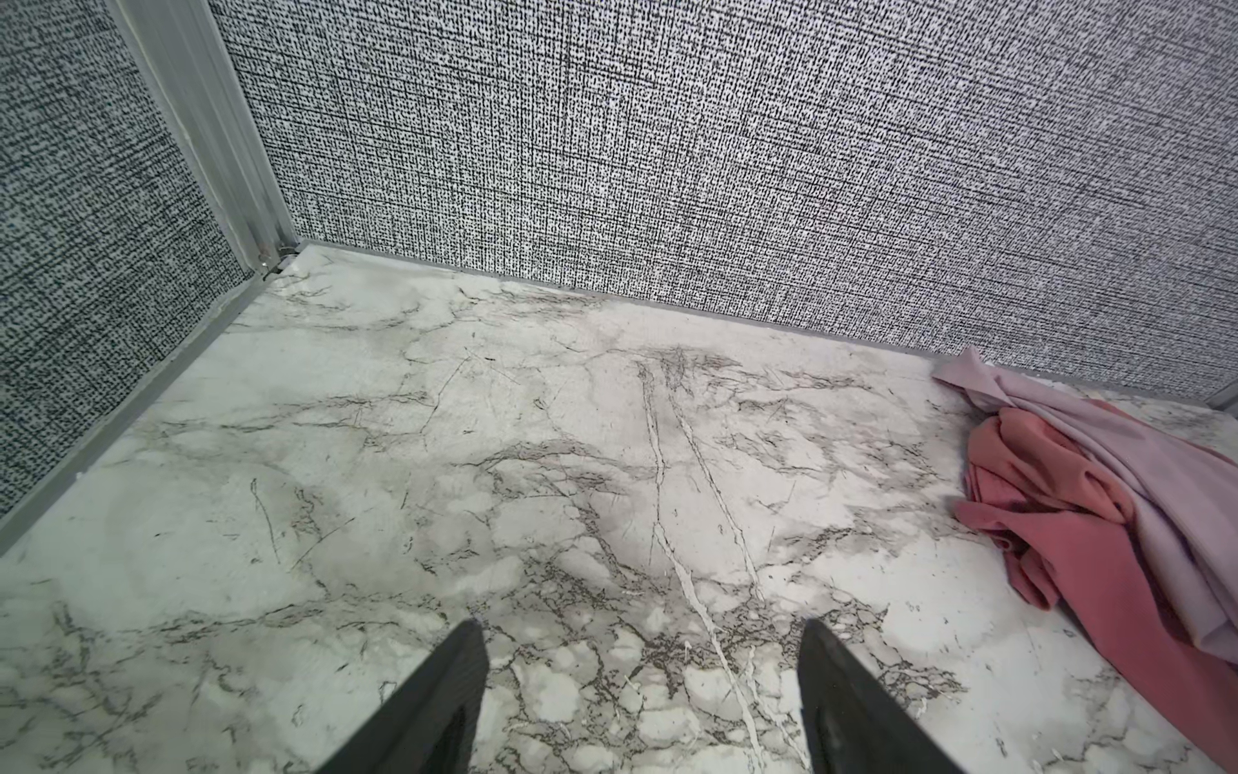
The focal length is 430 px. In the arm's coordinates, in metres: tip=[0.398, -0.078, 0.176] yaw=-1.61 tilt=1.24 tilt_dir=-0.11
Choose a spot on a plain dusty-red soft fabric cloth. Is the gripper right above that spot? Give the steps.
Plain dusty-red soft fabric cloth: pixel (1055, 509)
Going straight down, the gripper lands at: (567, 756)
Offset right in the image ≈ 0.352 m
Offset up in the image ≈ 0.137 m
Image right, in the arm's axes = (cos(yaw), sin(yaw)) = (cos(-1.61), sin(-1.61)) = (-0.039, -0.999)
Image up, in the arm's axes = (-sin(yaw), cos(yaw)) = (0.999, -0.039)
Move = offset right * image right + offset up * image up = 0.352 * (-0.039, -0.999) + 0.137 * (0.999, -0.039) = (0.123, -0.357) m
Target = tip + move = (0.398, -0.078) + (0.123, -0.357) = (0.521, -0.435) m
Length of the move = sqrt(0.123^2 + (-0.357)^2) = 0.378 m
Lined up (within 0.02 m)? 0.378 >= 0.02, so no
